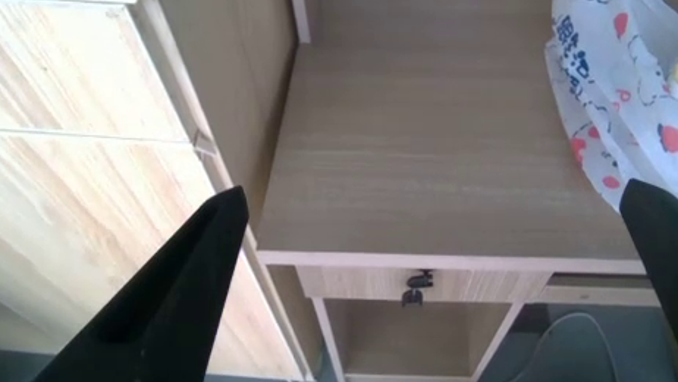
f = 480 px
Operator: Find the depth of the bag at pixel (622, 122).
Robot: From where the picture was taken, the bag at pixel (622, 122) is about 42.4 centimetres away.
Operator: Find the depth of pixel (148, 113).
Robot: From where the picture was taken, pixel (148, 113) is about 37.2 centimetres away.
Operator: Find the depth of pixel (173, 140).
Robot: From where the picture was taken, pixel (173, 140) is about 39.3 centimetres away.
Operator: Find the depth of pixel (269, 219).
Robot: From where the picture was taken, pixel (269, 219) is about 46.7 centimetres away.
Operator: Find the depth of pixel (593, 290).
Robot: From where the picture was taken, pixel (593, 290) is about 49.0 centimetres away.
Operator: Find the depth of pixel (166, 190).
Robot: From where the picture was taken, pixel (166, 190) is about 45.3 centimetres away.
